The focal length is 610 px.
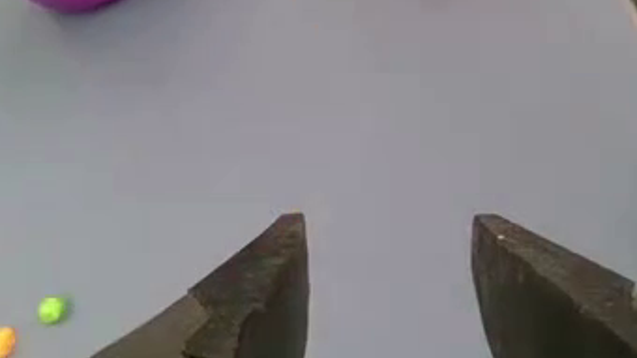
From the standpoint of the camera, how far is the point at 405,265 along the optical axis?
0.957 ft

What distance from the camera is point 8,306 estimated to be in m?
0.337

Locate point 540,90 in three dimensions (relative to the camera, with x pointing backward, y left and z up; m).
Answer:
(-0.326, -0.121, 0.048)

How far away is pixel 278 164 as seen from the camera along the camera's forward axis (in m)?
0.343

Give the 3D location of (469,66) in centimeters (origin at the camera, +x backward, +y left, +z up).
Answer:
(-34.8, -8.8, 6.5)

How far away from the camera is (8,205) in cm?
37.8

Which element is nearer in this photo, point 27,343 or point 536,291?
point 536,291

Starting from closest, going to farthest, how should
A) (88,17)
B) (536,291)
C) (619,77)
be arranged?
(536,291) < (619,77) < (88,17)

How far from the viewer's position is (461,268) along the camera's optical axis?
283mm

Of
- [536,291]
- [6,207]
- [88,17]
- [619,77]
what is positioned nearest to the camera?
[536,291]

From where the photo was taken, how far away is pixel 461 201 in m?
0.302

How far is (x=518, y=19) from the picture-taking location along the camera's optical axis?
0.358m

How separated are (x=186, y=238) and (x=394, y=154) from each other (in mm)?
121

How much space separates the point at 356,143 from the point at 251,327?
0.273 m

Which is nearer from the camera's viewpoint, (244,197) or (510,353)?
(510,353)

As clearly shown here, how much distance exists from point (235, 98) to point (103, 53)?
12.4 centimetres

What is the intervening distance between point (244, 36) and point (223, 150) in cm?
9.6

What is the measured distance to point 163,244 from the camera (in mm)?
333

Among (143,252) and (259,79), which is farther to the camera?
(259,79)

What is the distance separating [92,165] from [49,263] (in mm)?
65

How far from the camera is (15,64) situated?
45.6cm

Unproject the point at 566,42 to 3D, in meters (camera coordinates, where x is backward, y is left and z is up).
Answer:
(-0.339, -0.142, 0.078)

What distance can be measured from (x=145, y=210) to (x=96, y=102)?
106mm
